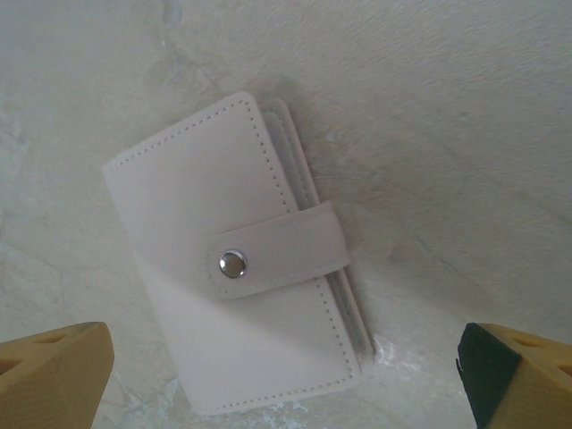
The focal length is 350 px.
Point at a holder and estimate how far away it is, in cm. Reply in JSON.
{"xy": [197, 197], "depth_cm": 12.4}
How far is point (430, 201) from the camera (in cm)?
11.7
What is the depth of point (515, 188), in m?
0.109
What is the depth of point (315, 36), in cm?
12.3
